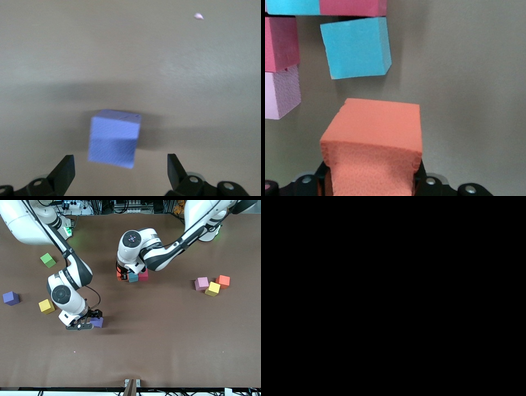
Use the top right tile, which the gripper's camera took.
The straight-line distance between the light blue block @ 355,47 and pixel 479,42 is six inches.
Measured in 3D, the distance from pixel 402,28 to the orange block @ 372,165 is seven inches.
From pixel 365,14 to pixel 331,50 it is two inches.
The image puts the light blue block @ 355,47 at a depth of nine inches.
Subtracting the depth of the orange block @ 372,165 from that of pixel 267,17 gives three inches.
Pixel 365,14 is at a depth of eight inches.
